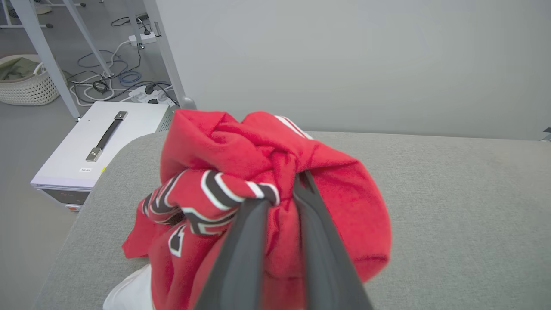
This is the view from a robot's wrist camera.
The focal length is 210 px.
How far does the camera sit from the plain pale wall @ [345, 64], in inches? 19.9 in
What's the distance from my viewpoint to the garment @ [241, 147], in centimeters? 8.2 cm
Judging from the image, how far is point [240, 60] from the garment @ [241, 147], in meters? 0.492 m
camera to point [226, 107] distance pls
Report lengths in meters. 0.638 m
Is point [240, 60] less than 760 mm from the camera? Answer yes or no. yes
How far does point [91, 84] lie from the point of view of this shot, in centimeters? 98.6 cm
